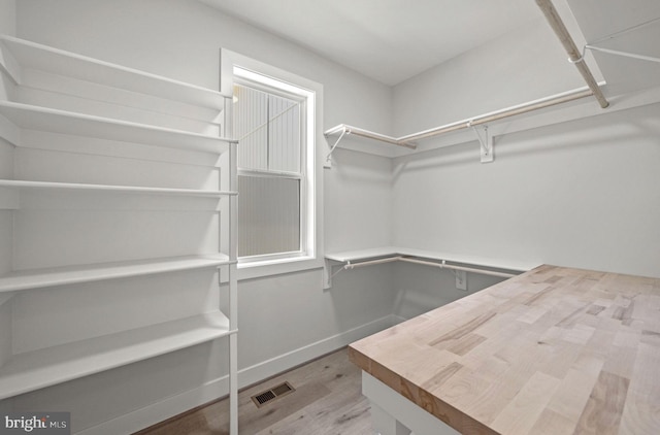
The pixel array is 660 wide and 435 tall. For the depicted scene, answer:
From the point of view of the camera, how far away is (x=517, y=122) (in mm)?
2025

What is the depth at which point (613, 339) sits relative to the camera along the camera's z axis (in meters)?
0.78

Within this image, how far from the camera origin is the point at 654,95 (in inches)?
59.5

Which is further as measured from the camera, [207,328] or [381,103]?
[381,103]

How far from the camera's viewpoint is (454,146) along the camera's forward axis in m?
2.41

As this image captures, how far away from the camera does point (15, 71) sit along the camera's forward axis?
3.93 ft

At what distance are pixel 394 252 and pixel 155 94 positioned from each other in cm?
214

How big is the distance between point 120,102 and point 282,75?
1.09m

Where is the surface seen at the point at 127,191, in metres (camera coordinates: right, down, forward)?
(-0.92, -0.12, 1.23)

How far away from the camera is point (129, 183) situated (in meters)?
1.50

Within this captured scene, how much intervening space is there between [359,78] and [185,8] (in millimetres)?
1521

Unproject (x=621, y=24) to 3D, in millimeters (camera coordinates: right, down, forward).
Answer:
(1060, -703, 988)

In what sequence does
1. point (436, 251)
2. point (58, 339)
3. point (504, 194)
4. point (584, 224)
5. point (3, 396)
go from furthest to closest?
1. point (436, 251)
2. point (504, 194)
3. point (584, 224)
4. point (58, 339)
5. point (3, 396)

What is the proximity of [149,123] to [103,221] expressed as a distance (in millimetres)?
593

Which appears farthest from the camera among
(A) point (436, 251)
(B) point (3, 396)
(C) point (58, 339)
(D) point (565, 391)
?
(A) point (436, 251)

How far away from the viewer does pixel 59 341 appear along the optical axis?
1.34 meters

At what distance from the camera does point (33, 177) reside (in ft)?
4.22

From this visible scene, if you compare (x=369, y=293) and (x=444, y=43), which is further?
(x=369, y=293)

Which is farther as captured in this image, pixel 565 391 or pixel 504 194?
pixel 504 194

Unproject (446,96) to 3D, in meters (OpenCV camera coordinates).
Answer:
(1.06, -1.11, 2.48)

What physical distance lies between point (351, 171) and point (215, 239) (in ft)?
4.50

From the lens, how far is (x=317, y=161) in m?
2.31

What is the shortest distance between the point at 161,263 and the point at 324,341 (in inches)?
59.2
